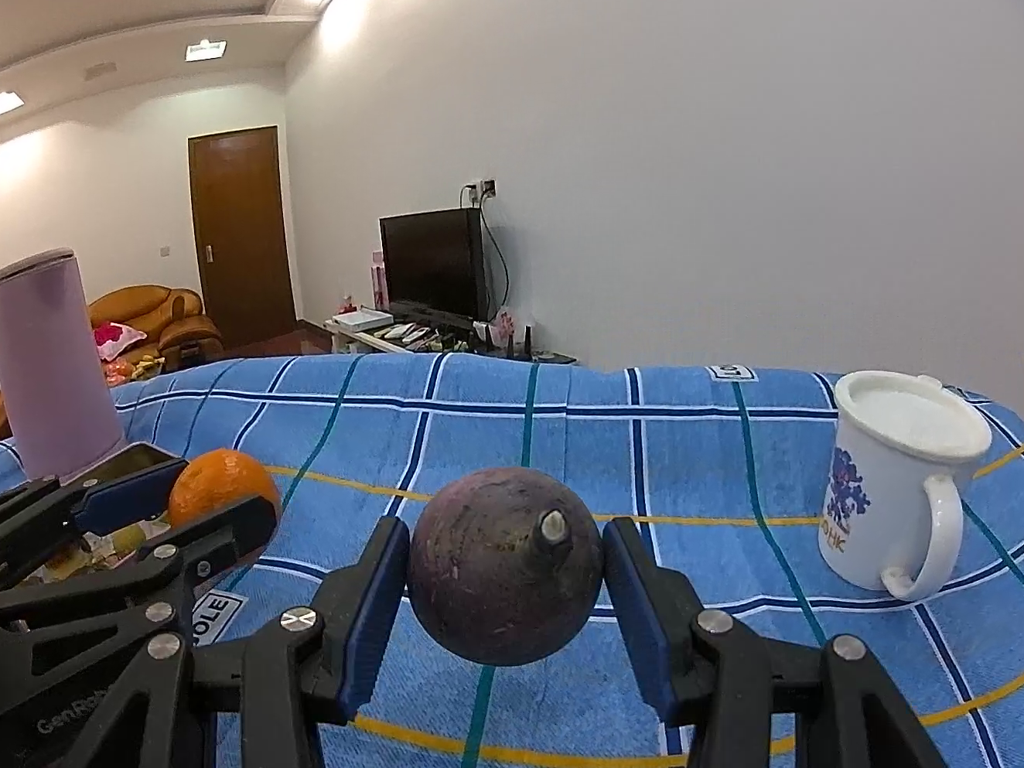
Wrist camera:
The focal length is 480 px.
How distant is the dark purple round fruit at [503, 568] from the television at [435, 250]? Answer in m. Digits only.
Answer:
1.958
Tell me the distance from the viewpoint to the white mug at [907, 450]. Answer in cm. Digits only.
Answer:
15.3
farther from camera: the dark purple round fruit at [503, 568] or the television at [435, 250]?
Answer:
television
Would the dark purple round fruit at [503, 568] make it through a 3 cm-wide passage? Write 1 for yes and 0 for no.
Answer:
0
